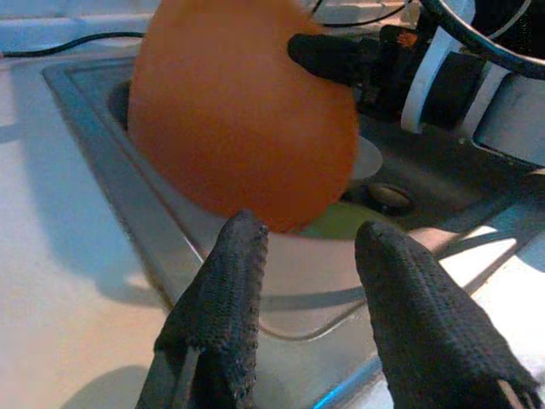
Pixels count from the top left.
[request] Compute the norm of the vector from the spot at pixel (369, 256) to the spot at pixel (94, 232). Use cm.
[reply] 13.9 cm.
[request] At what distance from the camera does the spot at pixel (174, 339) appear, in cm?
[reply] 6.1 cm.
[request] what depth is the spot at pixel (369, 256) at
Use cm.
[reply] 8.8 cm.
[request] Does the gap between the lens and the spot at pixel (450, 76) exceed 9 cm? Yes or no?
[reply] Yes.
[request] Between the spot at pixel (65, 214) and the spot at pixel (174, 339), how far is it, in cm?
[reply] 15.0 cm.
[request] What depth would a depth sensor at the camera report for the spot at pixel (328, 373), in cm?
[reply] 11.1 cm.
